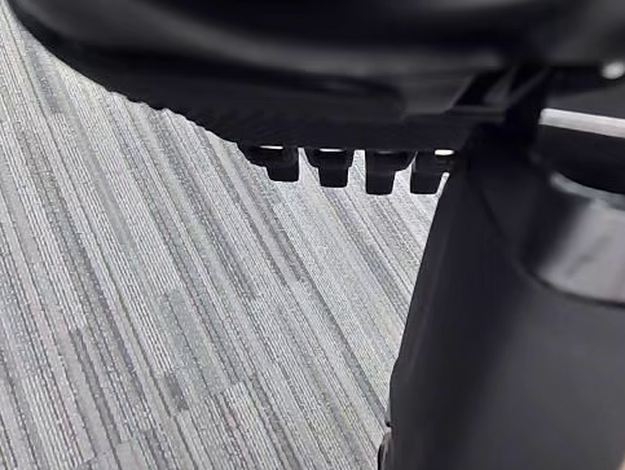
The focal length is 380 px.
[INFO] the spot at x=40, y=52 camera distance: 63.8 centimeters.
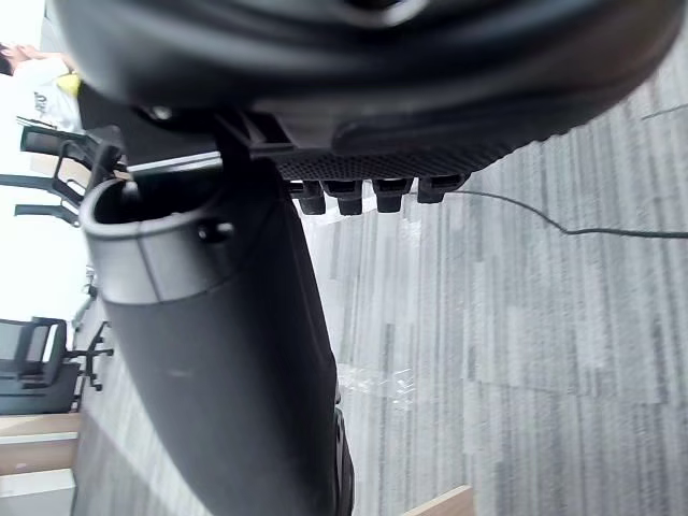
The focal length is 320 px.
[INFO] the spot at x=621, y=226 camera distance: 54.8 centimeters.
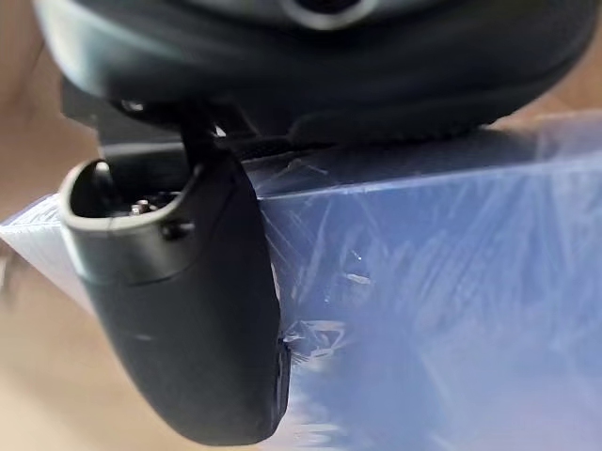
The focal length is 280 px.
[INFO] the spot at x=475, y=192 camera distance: 6.8 centimeters.
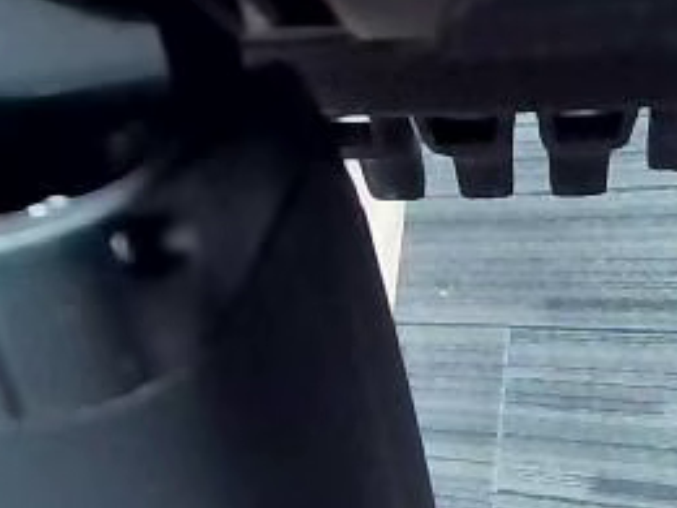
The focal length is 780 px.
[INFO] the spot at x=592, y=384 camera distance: 59.5 centimeters.
